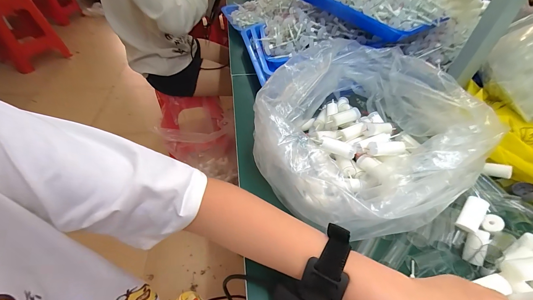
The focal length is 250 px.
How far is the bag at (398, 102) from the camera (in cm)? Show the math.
Endpoints: (253, 133), (504, 133)
Physical size ≈ 36.7 cm
Size in the image = 504 − 253 = 251 px
Depth = focal length × physical size / size in the image = 250 × 36.7 / 251 = 36.6 cm
